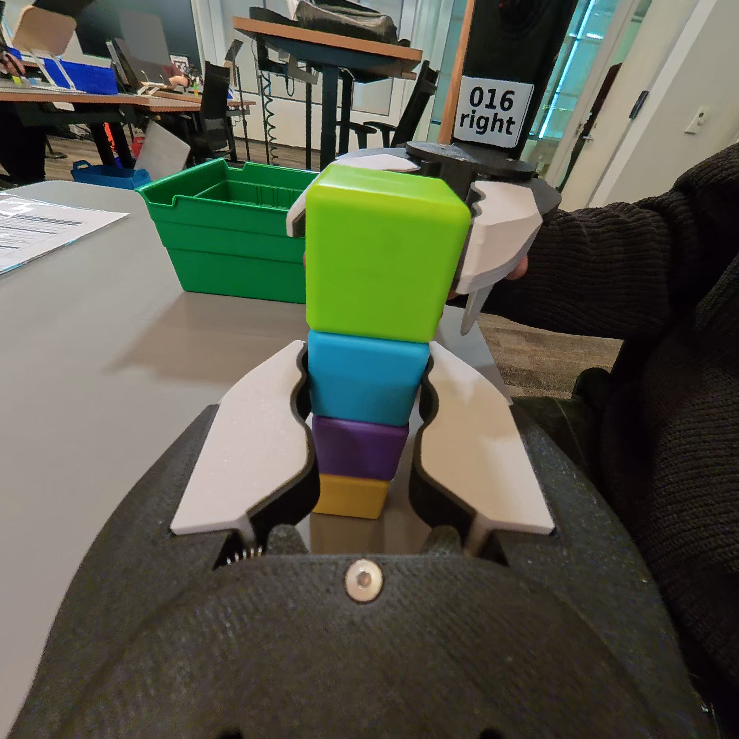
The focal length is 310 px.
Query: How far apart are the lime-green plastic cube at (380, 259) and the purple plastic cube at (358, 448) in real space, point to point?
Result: 8.0 cm
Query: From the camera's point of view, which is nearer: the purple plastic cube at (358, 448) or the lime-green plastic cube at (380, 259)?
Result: the lime-green plastic cube
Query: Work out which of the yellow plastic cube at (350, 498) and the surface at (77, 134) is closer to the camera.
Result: the yellow plastic cube at (350, 498)
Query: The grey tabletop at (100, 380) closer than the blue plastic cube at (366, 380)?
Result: no
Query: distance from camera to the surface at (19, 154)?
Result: 199.0 cm
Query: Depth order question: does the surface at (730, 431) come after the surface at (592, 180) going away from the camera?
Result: no
